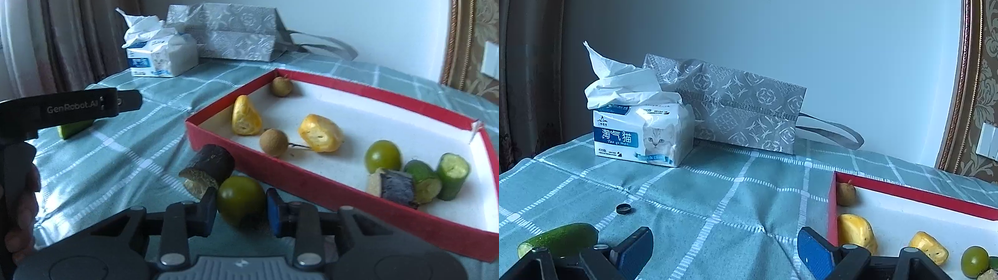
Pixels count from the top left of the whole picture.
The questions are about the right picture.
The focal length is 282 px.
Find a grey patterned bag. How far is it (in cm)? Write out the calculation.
Position in the image: (739, 110)
Endpoints: (742, 146), (759, 76)
Apparent size = √((759 - 742)² + (146 - 76)²) = 72 px
Real size ≈ 12.0 cm
Depth = focal length × real size / apparent size = 282 × 12.0 / 72 = 47.0 cm
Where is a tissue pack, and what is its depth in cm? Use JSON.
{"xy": [641, 131], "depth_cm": 35.6}
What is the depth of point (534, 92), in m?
0.698
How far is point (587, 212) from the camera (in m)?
0.254
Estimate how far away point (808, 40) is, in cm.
66.7
